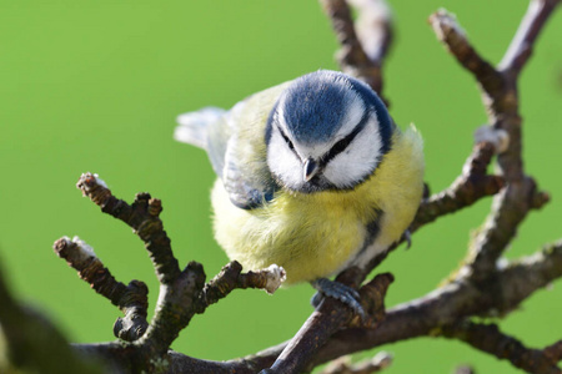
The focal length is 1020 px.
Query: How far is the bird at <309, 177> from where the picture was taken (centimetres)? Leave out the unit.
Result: 24.7
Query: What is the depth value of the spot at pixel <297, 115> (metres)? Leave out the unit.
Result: 0.247
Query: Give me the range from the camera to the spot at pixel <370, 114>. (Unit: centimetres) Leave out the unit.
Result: 25.9
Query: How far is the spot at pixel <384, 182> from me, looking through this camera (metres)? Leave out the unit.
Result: 0.262
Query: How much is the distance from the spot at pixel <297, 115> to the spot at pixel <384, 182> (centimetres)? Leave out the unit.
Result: 3.2
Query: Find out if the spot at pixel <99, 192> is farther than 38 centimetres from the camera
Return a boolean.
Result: False
